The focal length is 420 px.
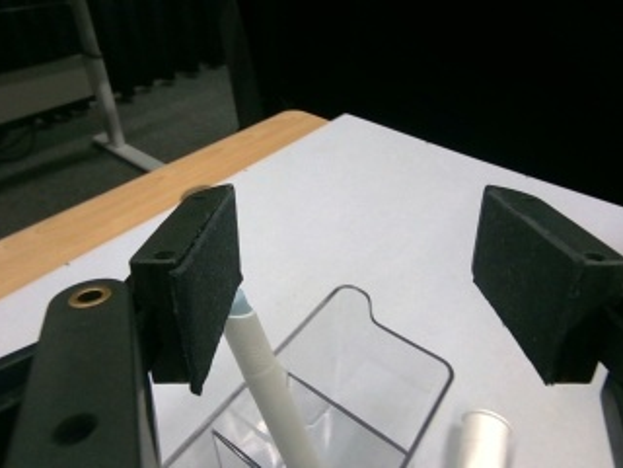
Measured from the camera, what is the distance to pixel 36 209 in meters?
1.476

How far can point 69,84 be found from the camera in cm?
157.0

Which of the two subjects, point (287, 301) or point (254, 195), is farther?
point (254, 195)

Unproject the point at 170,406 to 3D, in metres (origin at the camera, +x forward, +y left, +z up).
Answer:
(0.257, 0.085, -0.104)

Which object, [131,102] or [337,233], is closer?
[337,233]

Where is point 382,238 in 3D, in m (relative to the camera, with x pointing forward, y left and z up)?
(0.386, -0.066, -0.004)

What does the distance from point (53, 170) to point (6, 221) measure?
33.3 centimetres

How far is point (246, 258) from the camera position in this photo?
369mm

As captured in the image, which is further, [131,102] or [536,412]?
[131,102]

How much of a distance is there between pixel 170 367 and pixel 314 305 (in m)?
0.245

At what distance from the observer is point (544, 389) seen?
27.0 cm

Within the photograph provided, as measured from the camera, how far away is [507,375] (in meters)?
0.278

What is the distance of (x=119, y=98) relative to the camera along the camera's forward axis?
2.187 m

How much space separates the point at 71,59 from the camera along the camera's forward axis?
154.0cm

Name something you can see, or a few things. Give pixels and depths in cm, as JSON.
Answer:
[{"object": "white pen", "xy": [269, 390], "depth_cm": 15.0}, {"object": "holder", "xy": [382, 381], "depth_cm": 27.4}]

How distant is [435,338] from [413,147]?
0.283 m

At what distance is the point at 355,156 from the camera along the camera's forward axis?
497 mm

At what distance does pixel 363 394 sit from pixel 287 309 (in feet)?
0.289
